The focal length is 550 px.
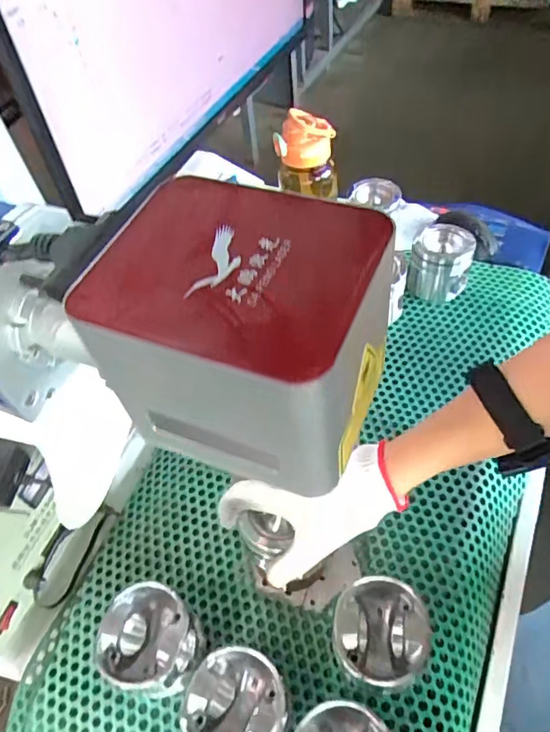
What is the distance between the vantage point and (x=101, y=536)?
587mm

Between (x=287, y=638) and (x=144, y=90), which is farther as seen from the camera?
(x=144, y=90)

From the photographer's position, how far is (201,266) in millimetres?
234

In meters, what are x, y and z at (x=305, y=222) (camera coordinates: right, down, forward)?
(0.014, -0.064, 0.244)

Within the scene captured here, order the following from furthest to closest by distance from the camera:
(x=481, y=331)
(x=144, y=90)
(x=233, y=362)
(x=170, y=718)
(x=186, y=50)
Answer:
(x=144, y=90) > (x=186, y=50) > (x=481, y=331) > (x=170, y=718) > (x=233, y=362)

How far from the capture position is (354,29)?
2.515m

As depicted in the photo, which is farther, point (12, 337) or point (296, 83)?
point (296, 83)

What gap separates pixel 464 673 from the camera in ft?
1.589

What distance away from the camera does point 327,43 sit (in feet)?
7.948

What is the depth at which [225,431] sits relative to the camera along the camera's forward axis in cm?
24.8

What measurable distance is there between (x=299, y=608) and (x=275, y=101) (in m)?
2.227

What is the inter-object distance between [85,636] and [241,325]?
443 millimetres

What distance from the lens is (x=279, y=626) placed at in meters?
0.506

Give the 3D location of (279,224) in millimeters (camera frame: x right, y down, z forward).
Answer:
(2, -63, 244)

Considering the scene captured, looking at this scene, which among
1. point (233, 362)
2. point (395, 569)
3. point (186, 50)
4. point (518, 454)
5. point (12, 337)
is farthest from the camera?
point (186, 50)

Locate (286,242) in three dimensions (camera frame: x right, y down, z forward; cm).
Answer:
(0.5, -5.3, 23.6)

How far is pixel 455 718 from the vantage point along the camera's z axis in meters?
0.460

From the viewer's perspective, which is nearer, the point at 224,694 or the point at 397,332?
the point at 224,694

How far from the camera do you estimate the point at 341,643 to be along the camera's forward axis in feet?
1.419

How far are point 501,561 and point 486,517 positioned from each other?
0.052m

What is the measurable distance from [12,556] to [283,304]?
44.5 cm

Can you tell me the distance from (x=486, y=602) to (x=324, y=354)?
1.454ft

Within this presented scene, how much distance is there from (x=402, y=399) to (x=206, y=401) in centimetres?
44.5
